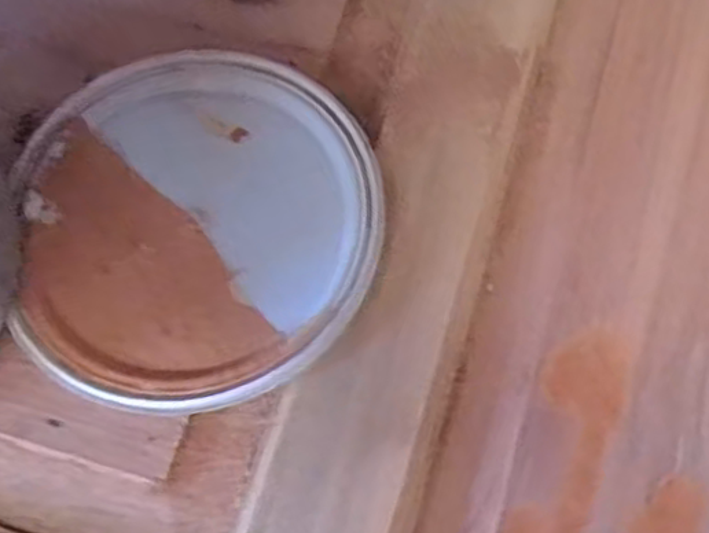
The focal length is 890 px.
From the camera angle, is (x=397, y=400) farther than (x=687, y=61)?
No

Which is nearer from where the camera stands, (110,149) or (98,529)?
(98,529)

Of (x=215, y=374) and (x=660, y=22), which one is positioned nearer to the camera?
(x=215, y=374)

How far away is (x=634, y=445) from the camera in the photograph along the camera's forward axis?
0.378 metres

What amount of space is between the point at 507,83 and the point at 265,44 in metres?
0.125

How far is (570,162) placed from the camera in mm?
431

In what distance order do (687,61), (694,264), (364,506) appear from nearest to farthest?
(364,506)
(694,264)
(687,61)

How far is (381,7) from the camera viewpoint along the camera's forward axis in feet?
1.555

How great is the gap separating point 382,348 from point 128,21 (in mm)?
224

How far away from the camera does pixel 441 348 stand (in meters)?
0.393

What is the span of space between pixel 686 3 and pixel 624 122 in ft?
0.260

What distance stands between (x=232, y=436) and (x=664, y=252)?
0.700ft

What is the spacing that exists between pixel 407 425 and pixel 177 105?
19.5 cm

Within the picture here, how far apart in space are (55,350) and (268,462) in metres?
0.108

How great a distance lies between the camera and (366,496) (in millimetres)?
366

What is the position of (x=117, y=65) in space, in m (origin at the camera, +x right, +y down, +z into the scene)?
(-0.121, -0.103, 0.459)

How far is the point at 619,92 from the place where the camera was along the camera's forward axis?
44.4cm

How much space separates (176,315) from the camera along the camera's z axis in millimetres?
400

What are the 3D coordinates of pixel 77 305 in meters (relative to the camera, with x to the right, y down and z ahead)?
(-0.125, 0.018, 0.404)

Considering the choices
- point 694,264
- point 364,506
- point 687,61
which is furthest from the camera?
point 687,61

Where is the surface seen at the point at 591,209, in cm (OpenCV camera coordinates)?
(11.2, -2.7, 42.0)

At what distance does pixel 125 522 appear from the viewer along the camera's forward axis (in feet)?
1.250

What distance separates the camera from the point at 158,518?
38.0 centimetres
